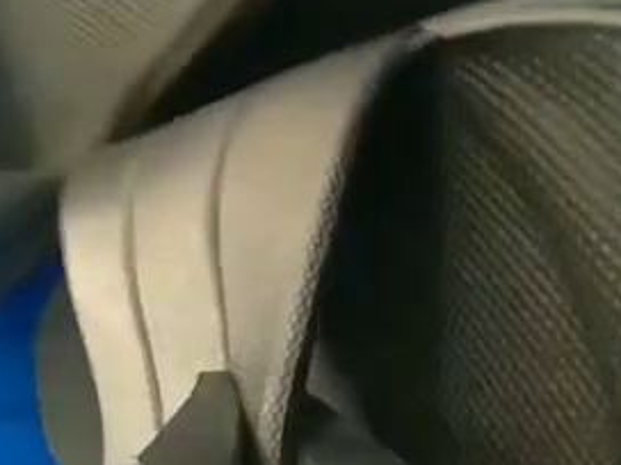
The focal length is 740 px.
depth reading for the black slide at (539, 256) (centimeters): 11.5
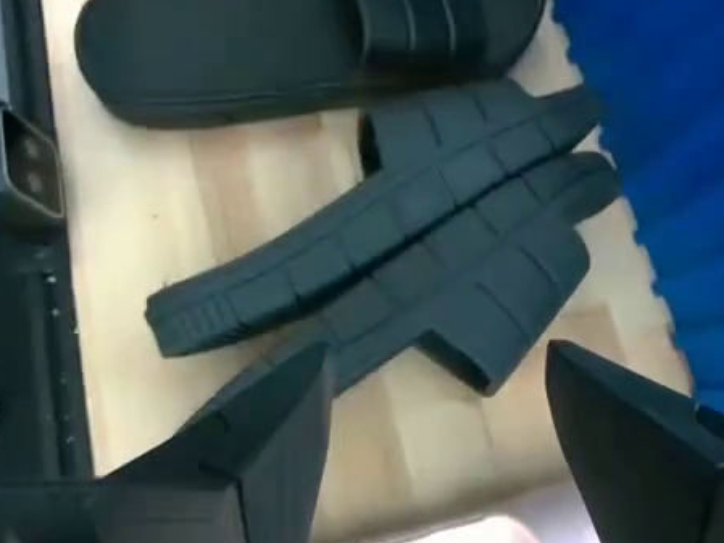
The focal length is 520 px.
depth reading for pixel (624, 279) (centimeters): 29.3
